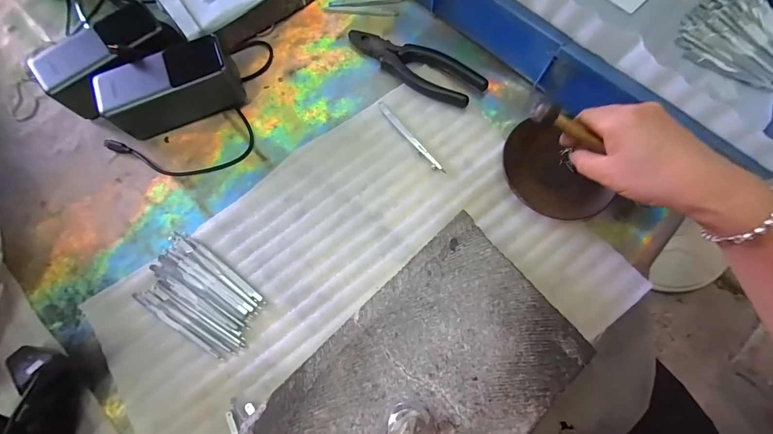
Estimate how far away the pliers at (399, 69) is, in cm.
39.5
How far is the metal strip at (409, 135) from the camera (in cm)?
38.0
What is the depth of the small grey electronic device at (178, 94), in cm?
37.1
